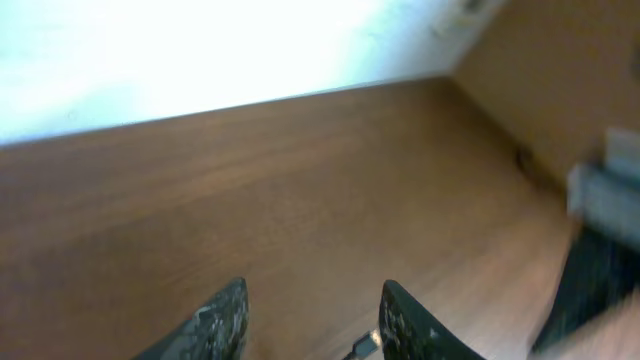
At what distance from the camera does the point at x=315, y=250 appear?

The depth is 442 mm.

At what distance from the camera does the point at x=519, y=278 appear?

The depth is 558 mm.

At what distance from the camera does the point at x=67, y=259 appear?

The depth is 329 mm.

